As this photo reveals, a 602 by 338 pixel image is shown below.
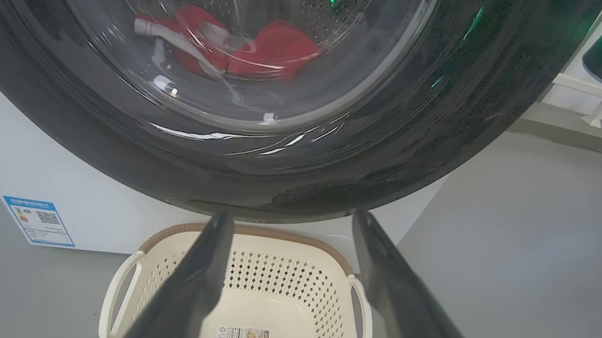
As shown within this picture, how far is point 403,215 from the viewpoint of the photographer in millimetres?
452

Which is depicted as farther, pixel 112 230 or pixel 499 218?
pixel 499 218

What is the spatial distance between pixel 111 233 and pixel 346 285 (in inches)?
14.12

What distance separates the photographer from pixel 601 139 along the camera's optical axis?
4.038 ft

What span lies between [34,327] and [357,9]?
0.585 m

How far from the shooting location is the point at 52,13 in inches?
9.53

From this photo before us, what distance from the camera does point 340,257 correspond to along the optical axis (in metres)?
0.437

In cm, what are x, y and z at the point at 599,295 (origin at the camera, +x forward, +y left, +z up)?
(67.3, -67.4, -28.6)

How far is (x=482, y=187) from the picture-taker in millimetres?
890

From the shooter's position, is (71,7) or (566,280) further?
(566,280)

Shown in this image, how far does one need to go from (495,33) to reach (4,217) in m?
0.752

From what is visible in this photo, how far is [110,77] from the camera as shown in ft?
0.943

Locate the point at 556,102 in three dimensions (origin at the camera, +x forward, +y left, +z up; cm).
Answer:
(137.1, -114.8, 29.8)

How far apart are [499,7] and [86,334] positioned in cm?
60.4

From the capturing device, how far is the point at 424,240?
687 millimetres

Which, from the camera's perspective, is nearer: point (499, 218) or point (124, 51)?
point (124, 51)

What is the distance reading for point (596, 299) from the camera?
663 millimetres

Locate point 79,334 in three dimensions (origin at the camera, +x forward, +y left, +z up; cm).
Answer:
(40.6, 31.1, -23.4)

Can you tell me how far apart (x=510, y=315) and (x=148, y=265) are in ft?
2.146

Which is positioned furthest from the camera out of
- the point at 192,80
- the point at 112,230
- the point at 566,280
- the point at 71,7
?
the point at 566,280

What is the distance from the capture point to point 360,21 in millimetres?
310

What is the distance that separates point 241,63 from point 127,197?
233mm

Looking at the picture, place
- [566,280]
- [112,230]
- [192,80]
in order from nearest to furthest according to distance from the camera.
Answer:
[192,80] → [112,230] → [566,280]
